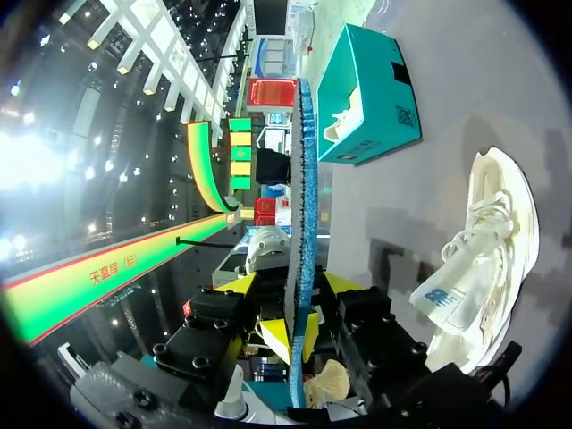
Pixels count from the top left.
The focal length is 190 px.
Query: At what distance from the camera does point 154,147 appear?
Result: It's 4.90 meters away.
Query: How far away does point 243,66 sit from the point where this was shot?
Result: I'd say 6.87 meters.
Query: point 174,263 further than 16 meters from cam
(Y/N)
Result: N
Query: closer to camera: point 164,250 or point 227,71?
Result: Point 164,250 is in front.
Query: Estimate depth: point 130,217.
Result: Roughly 4.19 meters.
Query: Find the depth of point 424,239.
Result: It's roughly 0.29 meters from the lens.
